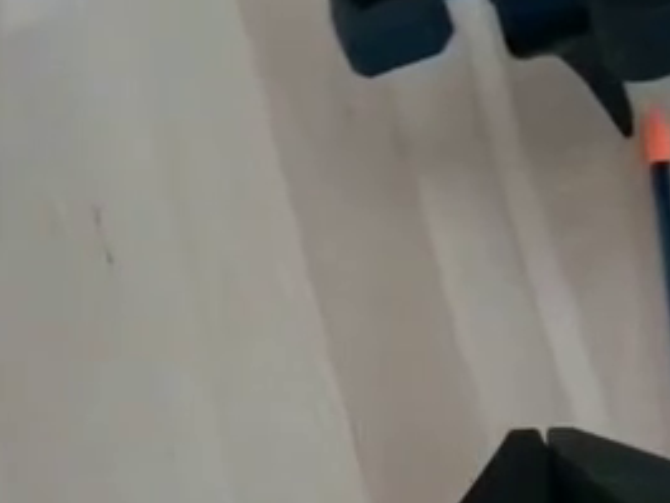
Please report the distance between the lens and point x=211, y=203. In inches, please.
13.3 in
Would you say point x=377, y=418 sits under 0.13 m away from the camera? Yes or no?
No
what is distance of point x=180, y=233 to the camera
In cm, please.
33.7 cm
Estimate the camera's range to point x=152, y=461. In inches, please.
12.5 in
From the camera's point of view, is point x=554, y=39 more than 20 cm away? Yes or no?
Yes
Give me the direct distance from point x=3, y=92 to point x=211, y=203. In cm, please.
9.8 cm
